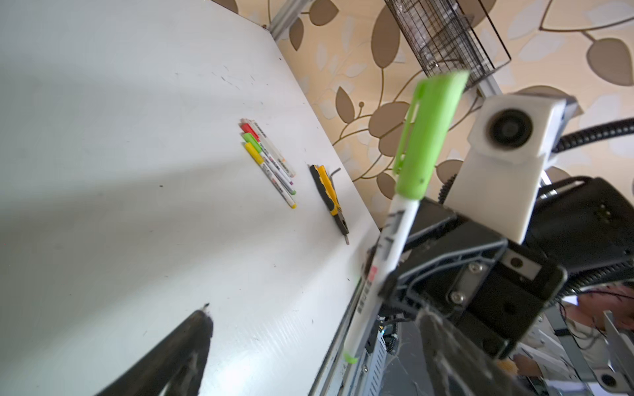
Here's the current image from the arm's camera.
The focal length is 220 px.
Query: Suppose you list the objects from nearest to farthest relative to the camera. Is the green cap near [439, 91] listed earlier than the yellow pen cap near [249, 147]?
Result: yes
Query: To stack the green cap near [439, 91] on top of the yellow pen cap near [249, 147], which way across the picture must the green cap near [439, 91] be moved, right or left?
Result: left
Query: Should the gripper head left in the camera's view if it wants to get sideways closer to the green cap near [439, 91]?
Result: no
